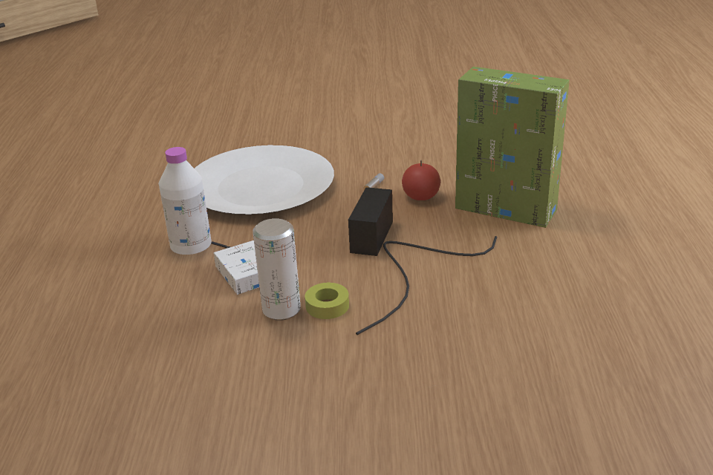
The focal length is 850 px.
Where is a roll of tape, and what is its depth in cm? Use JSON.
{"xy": [327, 306], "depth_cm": 114.6}
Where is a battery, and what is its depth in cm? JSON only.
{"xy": [375, 181], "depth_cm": 146.5}
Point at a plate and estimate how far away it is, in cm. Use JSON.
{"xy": [264, 179], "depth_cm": 150.7}
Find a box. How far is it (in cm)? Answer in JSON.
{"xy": [238, 266], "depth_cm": 122.6}
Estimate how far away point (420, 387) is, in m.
1.030
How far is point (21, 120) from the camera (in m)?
1.791
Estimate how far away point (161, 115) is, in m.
1.785
